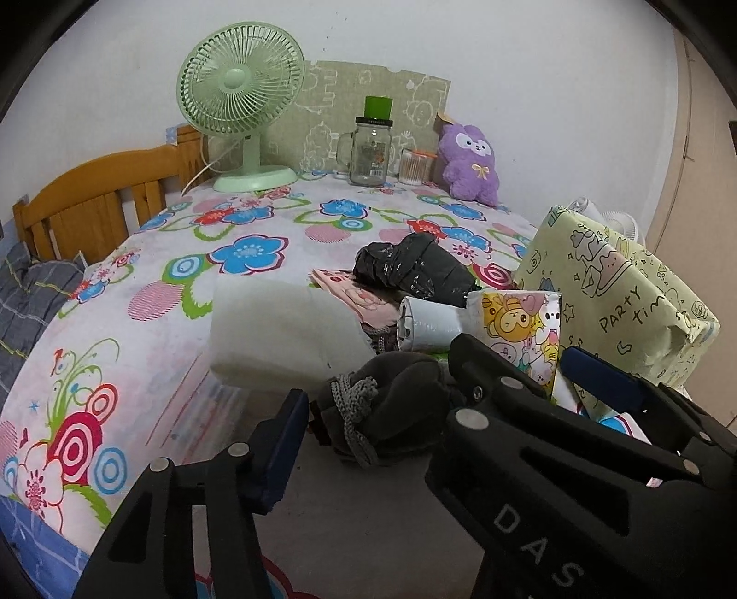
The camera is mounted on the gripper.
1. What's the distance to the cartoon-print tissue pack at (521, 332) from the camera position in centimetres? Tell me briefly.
Its depth is about 12.2 cm.
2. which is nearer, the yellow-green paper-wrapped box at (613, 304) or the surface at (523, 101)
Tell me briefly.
Looks like the yellow-green paper-wrapped box at (613, 304).
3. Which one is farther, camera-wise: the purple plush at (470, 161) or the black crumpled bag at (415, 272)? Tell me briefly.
The purple plush lies farther out.
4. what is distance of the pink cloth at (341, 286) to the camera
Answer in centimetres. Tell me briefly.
20.2 cm or so.
